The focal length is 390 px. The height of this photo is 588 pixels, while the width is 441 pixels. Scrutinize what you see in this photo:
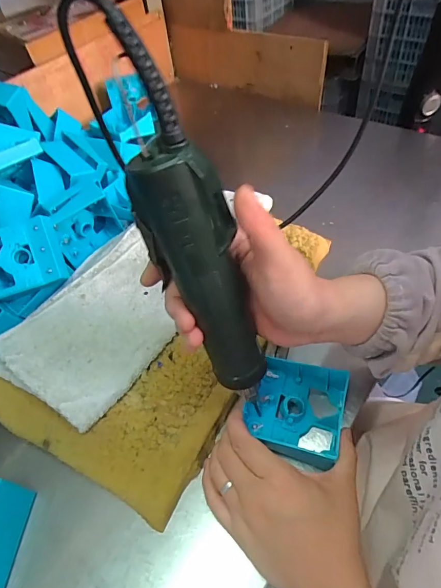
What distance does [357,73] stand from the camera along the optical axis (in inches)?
63.51

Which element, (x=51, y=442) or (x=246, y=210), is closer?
(x=246, y=210)

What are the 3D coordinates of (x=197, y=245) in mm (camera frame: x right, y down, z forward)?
(-13, -28, 222)

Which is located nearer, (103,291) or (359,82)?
(103,291)

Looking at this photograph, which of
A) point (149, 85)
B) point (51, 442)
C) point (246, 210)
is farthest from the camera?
point (51, 442)

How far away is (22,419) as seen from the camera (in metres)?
0.382

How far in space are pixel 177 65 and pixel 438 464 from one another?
2.921 ft

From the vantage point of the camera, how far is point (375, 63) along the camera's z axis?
1.590 meters

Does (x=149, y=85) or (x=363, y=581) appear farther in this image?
(x=363, y=581)

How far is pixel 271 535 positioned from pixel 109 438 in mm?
166

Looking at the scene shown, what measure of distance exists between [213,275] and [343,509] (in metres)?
0.206

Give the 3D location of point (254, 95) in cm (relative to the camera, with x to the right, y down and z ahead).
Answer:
(7.0, -41.6, 81.3)

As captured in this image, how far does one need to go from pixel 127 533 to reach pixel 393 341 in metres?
0.268

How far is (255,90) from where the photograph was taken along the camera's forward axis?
80.7 centimetres

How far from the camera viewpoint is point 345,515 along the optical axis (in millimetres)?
288

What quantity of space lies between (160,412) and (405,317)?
233 millimetres

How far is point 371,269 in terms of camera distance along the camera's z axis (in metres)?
0.291

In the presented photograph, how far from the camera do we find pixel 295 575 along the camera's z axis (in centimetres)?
27.0

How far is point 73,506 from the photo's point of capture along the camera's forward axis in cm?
34.2

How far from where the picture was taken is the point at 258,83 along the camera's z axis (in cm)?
79.7

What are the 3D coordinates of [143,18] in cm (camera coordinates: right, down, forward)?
(-15.4, -54.8, 77.5)

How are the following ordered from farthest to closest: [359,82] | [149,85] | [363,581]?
[359,82], [363,581], [149,85]

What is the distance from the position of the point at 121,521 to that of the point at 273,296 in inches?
9.64
